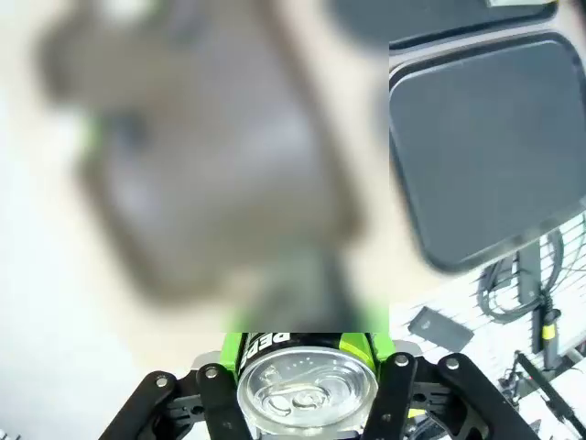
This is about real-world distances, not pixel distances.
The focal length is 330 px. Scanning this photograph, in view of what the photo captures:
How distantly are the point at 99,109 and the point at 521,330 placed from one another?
2.941 ft

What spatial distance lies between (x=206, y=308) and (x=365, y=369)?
32.7 cm

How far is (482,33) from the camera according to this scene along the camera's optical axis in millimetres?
302

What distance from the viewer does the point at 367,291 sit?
1.309ft

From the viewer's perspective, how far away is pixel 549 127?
33.5cm

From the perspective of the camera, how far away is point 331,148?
0.34m

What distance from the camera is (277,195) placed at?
0.36m

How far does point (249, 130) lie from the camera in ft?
1.10

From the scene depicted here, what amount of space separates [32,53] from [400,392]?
506mm

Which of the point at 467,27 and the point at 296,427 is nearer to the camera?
the point at 296,427

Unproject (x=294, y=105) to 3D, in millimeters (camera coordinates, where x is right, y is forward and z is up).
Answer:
(1, 328, 122)

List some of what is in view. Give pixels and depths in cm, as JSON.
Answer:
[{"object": "Pepsi can", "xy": [308, 389], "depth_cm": 11.0}]

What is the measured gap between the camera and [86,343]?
1.405ft

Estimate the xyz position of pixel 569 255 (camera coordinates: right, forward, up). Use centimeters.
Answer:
(62.3, 56.2, -7.0)

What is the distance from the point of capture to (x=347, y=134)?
1.119ft

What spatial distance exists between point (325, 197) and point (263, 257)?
98mm

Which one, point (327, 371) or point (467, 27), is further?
point (467, 27)

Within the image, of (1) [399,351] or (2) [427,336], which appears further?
(2) [427,336]
